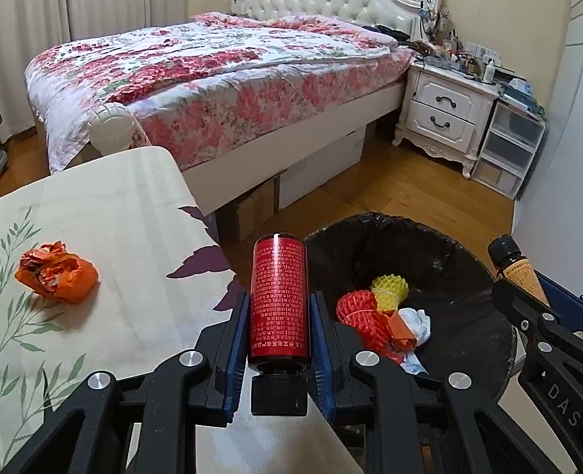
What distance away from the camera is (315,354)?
0.092m

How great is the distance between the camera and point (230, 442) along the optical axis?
0.131 m

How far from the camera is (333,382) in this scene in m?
0.073

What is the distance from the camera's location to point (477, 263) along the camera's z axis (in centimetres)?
32.1

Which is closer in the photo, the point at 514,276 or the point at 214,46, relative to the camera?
the point at 514,276

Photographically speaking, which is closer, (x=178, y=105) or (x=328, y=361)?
(x=328, y=361)

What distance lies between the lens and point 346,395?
2.73 inches

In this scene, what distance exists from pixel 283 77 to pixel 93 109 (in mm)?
526

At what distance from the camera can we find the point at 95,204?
25.5 cm

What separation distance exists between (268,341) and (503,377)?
26.1 cm

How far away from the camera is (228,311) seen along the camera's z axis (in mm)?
192

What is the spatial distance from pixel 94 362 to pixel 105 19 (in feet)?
9.893

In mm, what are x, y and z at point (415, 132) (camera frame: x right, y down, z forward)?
(740, -615, 1629)

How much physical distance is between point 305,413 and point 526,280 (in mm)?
136

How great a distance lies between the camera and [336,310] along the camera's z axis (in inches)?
13.65

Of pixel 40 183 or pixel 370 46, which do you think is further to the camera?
pixel 370 46

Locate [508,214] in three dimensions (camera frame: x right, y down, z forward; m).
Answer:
(1.193, -0.114, 1.364)

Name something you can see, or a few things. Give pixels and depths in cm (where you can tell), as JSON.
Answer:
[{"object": "black-lined trash bin", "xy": [453, 254], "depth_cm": 34.6}, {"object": "red bottle", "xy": [279, 298], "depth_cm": 10.6}, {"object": "crumpled orange wrapper", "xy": [57, 273], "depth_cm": 15.6}, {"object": "red foam net", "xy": [362, 315]}]
